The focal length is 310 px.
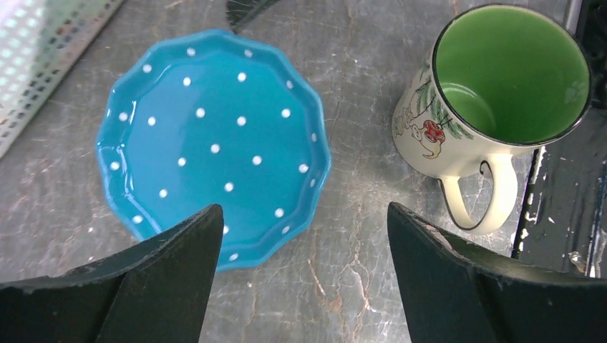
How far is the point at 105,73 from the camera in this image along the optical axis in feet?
1.051

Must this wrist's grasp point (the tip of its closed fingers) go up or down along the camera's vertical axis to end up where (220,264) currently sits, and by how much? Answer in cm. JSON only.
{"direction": "down", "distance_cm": 5.3}

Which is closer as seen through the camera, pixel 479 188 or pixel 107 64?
pixel 479 188

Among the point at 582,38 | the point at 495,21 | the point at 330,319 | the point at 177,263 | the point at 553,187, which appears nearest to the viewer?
the point at 177,263

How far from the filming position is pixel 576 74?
0.659 feet

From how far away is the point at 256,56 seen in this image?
250 mm

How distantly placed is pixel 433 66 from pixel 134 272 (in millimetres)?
196

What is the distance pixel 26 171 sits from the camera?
29.8 cm

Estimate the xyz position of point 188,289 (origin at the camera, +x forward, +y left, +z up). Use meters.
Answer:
(0.105, 0.041, -0.040)

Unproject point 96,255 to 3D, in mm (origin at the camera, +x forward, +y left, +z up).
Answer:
(280, 194, -76)

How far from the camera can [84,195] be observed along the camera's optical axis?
11.52 inches

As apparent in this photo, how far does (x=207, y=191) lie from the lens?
26.3 cm

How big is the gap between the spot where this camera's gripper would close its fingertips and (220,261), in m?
0.126

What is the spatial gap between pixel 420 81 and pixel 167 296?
20.1cm

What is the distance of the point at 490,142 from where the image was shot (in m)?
0.188

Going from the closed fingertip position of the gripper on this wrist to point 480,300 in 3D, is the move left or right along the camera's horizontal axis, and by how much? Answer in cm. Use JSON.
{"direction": "right", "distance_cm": 4.1}

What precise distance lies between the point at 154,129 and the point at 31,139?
14.8cm

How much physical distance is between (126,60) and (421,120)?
30.2 centimetres

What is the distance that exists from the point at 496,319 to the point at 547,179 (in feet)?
0.967

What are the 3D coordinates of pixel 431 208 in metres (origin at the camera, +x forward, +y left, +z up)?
(0.286, -0.115, -0.033)

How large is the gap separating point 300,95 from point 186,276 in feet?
0.579

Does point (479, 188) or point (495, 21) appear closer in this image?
point (495, 21)

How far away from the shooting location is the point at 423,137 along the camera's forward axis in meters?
0.238

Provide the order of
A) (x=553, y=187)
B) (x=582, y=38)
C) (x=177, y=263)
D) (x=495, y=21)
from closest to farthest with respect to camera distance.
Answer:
(x=177, y=263), (x=495, y=21), (x=553, y=187), (x=582, y=38)

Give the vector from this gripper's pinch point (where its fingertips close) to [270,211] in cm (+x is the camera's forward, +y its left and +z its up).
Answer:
(10.9, 2.9, -1.4)

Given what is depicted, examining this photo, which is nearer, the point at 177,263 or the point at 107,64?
the point at 177,263

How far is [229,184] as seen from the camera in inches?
10.31
